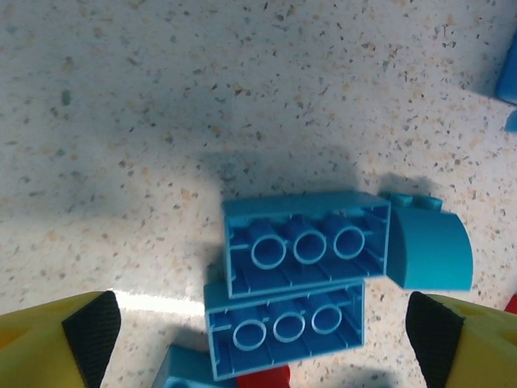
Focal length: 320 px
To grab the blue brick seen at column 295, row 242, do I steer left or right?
right

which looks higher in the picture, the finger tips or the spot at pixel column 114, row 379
the finger tips

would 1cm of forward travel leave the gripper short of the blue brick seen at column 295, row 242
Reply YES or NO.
YES

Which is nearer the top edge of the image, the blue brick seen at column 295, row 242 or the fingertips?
the blue brick seen at column 295, row 242

